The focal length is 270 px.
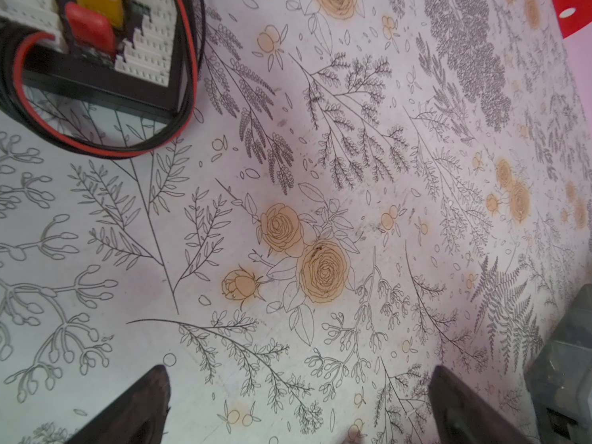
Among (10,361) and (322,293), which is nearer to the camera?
(10,361)

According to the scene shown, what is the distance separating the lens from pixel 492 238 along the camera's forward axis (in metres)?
0.269

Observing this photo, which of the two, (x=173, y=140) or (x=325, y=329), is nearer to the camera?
(x=173, y=140)

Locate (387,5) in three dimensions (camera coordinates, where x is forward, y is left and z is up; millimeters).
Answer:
(212, -72, 159)

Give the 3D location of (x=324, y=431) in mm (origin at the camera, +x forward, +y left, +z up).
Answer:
(172, -19, -129)

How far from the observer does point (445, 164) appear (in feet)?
0.781

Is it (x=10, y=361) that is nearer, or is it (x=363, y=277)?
(x=10, y=361)

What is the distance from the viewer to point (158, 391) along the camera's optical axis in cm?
8.6

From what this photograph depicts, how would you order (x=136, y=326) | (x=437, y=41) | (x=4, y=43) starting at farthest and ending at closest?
1. (x=437, y=41)
2. (x=136, y=326)
3. (x=4, y=43)

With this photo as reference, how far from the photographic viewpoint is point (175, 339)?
0.447 feet

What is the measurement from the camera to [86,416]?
11.9cm

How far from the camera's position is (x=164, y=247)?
5.34 inches

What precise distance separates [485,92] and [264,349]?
0.308 metres

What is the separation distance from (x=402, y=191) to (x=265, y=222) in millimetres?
118

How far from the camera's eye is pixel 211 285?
0.145 metres

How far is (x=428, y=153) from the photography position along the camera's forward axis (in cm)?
22.9

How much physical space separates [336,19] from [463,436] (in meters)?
0.223

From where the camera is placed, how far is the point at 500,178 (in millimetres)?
279

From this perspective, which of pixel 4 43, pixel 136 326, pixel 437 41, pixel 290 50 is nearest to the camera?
pixel 4 43

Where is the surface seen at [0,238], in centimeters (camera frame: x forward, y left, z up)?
(11.0, 11.9, -0.6)

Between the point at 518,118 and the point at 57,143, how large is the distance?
1.327 ft

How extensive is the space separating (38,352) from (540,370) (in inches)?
16.71

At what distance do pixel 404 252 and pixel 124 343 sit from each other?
0.624 feet
